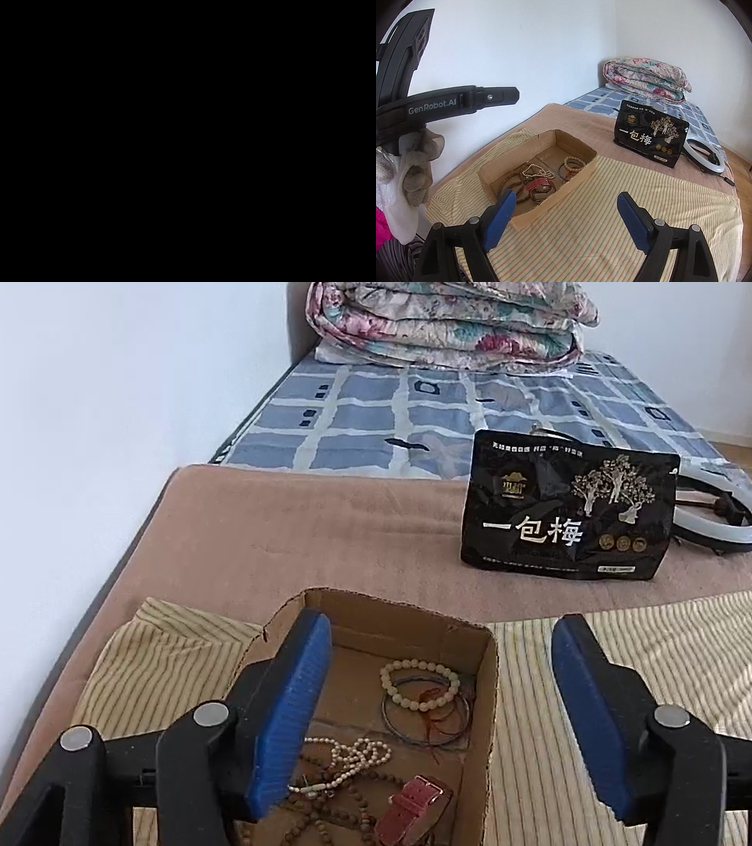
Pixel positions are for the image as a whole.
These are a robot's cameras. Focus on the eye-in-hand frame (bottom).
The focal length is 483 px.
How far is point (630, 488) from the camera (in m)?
0.497
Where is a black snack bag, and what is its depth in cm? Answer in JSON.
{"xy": [569, 506], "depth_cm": 50.6}
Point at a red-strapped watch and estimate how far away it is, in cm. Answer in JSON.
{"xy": [412, 809], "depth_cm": 23.7}
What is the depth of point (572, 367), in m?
1.407
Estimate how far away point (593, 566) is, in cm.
51.5
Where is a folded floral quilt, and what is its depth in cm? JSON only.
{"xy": [452, 304], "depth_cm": 112.6}
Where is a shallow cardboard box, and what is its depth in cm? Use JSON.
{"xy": [481, 755], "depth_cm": 28.6}
